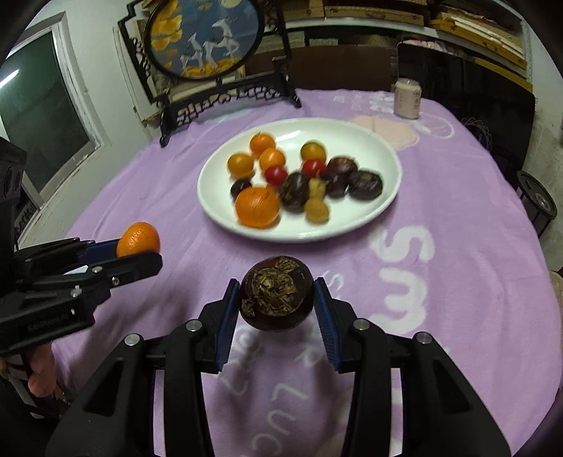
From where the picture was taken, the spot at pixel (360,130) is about 28.9cm away.
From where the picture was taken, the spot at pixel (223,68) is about 43.5cm away.
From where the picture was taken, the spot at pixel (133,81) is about 93.8cm away.
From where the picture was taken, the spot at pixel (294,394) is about 12.4cm away.
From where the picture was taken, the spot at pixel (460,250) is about 16.5cm away.
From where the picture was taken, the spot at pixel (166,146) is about 49.1cm away.
